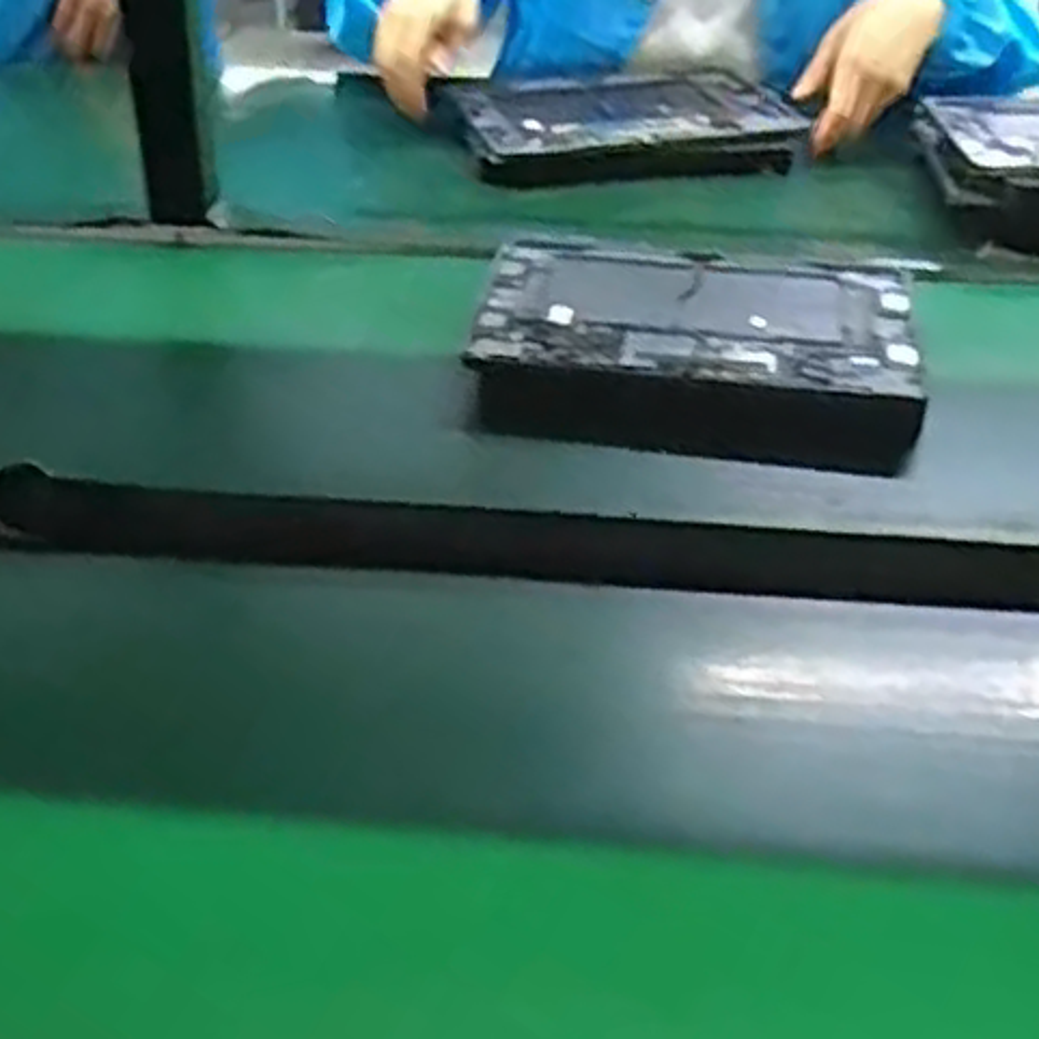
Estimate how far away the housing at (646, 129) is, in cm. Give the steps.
Edges: (459, 133), (810, 120)
Real size: about 28.8 cm
Apparent size = sqrt((810 - 459)^2 + (133 - 120)^2) = 351 px
Focal length: about 1330 px
Distance = focal length * real size / apparent size = 1330 * 28.8 / 351 = 109.1 cm
